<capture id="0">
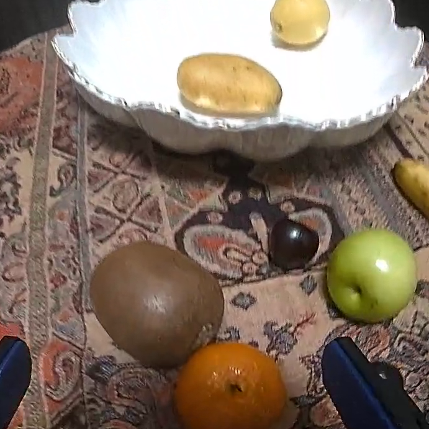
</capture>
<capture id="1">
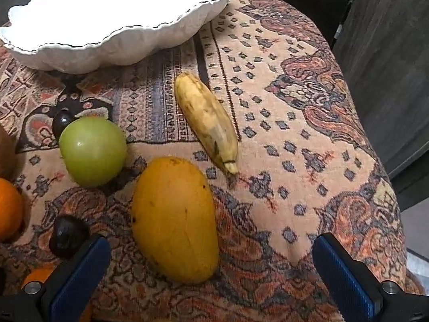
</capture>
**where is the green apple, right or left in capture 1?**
left

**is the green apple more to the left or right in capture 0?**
right

